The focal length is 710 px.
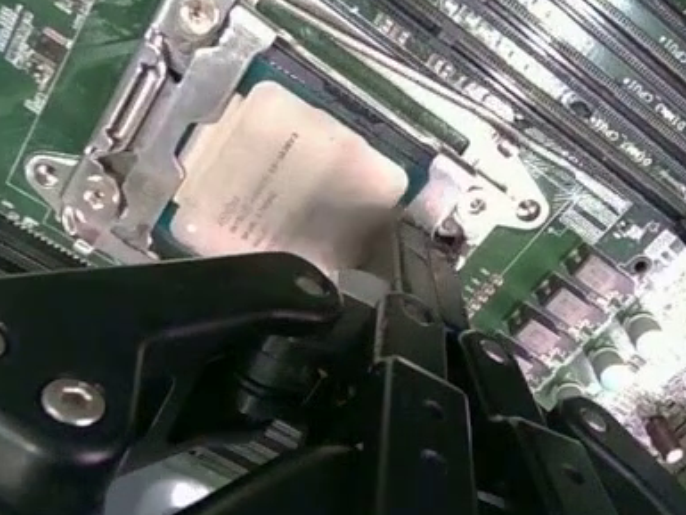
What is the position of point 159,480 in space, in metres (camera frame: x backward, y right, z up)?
(-0.195, -0.051, -0.063)

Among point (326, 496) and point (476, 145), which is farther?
point (476, 145)

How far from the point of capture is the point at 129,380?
7.7 cm

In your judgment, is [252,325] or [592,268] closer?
[252,325]

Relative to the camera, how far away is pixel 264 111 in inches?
5.78

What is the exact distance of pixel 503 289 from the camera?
173 mm

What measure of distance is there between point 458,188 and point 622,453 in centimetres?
6.8

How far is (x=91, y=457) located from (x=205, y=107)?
3.75 inches

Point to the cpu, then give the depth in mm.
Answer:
[291,175], 153 mm

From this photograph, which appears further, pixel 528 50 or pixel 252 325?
pixel 528 50

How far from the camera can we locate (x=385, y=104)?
0.150 meters

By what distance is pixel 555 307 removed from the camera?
16.7 cm

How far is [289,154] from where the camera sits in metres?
0.150

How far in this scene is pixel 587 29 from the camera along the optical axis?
0.143 meters

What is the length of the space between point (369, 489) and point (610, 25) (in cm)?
11.1

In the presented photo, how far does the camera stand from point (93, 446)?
0.068 metres

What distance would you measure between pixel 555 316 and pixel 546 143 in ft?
0.138

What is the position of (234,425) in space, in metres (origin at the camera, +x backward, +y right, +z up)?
(-0.106, -0.016, -0.025)
